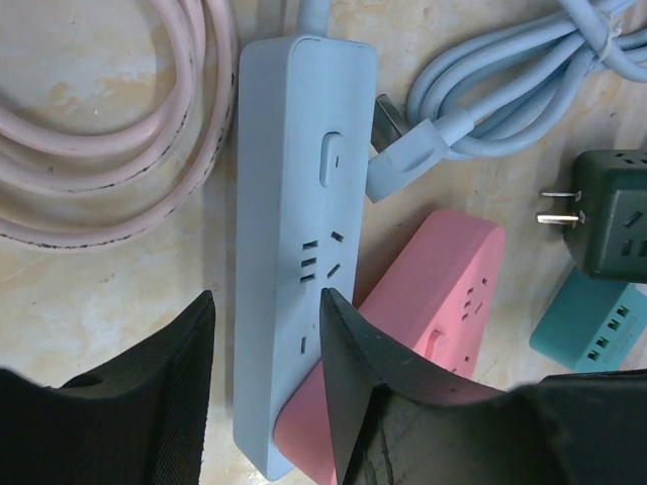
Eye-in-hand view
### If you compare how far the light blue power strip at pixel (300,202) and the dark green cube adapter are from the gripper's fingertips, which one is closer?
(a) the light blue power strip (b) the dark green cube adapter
a

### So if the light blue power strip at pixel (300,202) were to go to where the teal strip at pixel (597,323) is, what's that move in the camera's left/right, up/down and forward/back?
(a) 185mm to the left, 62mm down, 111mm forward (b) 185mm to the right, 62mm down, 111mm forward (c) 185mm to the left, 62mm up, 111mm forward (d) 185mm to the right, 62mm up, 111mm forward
b

